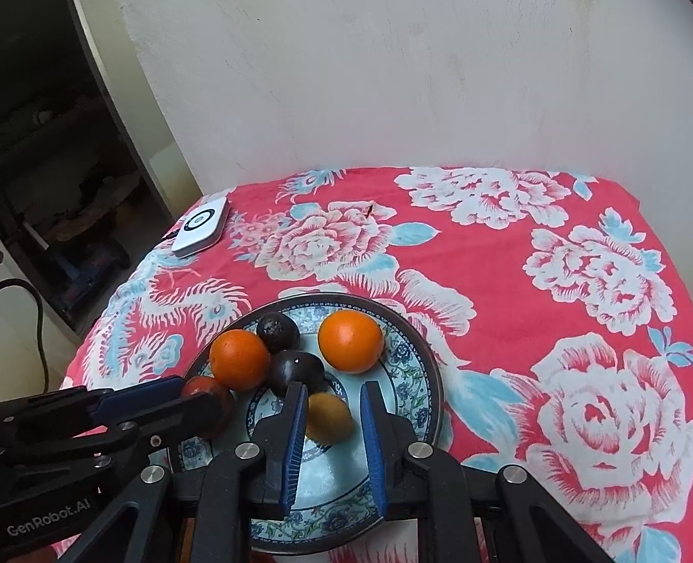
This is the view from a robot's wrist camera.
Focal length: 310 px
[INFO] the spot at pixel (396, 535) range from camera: 9.4 cm.
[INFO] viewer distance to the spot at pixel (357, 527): 9.2 cm.
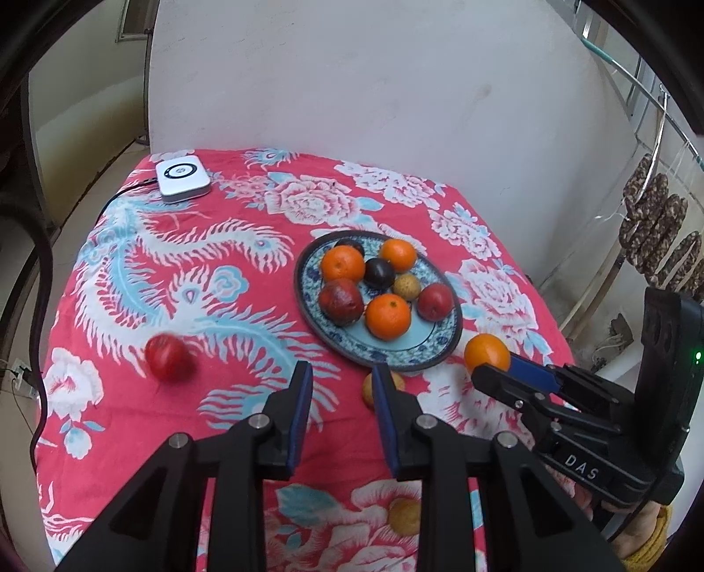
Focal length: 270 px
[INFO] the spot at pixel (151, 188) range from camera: 24.3 cm.
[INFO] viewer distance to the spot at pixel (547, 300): 89.0 cm.
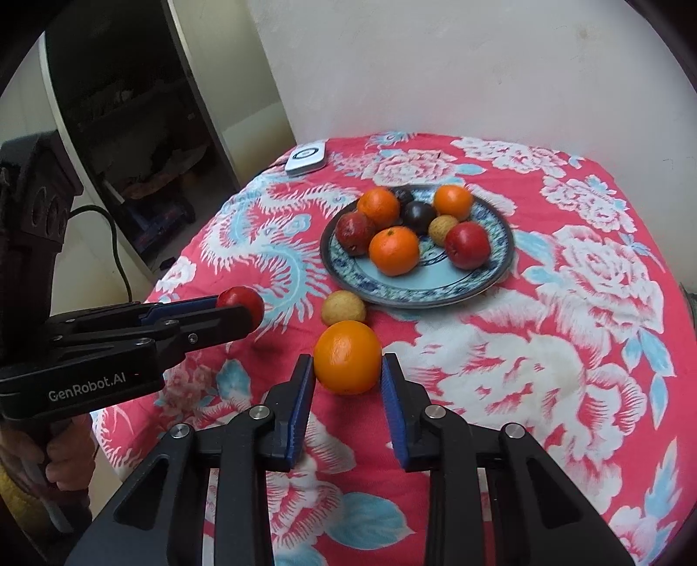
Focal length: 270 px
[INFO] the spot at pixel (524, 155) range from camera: 28.1 cm.
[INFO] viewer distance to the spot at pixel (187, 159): 221.9 cm.
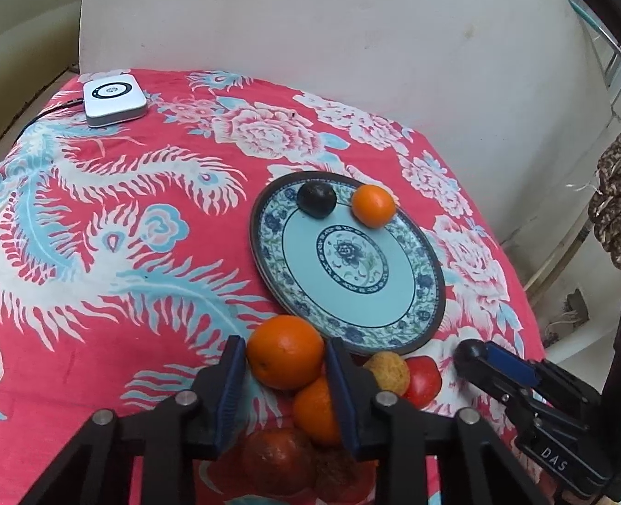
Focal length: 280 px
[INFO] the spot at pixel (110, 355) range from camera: 10.0 cm.
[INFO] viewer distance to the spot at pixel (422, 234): 22.4 cm.
